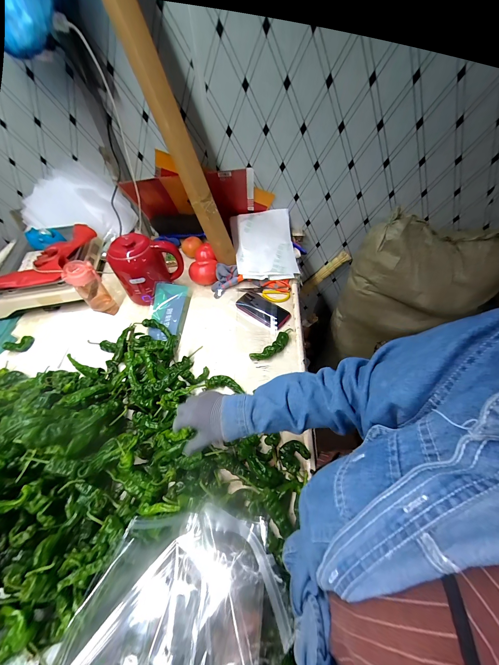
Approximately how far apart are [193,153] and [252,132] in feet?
0.91

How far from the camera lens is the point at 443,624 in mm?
141

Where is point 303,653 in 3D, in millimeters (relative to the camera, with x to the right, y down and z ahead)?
(54, 319, 240)

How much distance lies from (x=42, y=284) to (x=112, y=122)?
1.862ft

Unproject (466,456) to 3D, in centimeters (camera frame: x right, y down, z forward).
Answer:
(12.3, 7.0, 13.7)

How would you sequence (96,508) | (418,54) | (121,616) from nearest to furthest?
(121,616) < (96,508) < (418,54)

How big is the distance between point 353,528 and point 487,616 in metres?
0.07

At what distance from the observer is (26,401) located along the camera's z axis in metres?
0.52

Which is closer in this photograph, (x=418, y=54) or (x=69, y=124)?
(x=418, y=54)

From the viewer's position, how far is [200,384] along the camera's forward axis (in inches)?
24.12

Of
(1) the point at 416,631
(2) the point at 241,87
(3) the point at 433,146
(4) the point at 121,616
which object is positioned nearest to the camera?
(1) the point at 416,631

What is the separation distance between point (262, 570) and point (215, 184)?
3.063 ft

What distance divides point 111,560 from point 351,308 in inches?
39.58

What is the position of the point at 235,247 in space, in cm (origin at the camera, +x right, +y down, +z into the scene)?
(-5.0, -30.1, 85.5)

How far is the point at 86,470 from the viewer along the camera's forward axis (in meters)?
0.43

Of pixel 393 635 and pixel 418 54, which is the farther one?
pixel 418 54

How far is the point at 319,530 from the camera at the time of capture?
22.7 centimetres

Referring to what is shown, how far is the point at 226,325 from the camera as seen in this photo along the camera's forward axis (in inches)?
28.88

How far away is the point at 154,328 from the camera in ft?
2.40

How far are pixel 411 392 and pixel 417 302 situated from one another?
0.83 metres

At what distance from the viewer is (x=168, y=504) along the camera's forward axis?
1.341ft

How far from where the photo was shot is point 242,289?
2.703 ft

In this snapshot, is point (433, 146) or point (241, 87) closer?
point (433, 146)
